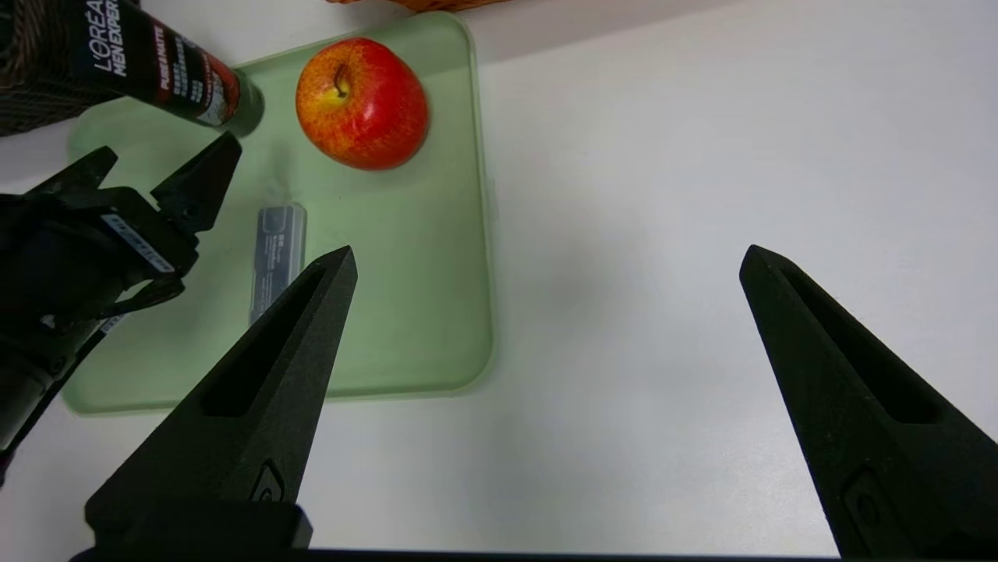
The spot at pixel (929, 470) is 24.0 cm above the table.
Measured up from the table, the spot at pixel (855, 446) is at 22.8 cm.
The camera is 31.9 cm above the table.
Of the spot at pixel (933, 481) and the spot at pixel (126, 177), the spot at pixel (933, 481) is higher.
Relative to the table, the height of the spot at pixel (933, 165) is 0.0 cm.
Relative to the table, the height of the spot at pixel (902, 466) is 23.8 cm.
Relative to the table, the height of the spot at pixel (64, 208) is 15.3 cm.
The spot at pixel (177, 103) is 7.1 cm above the table.
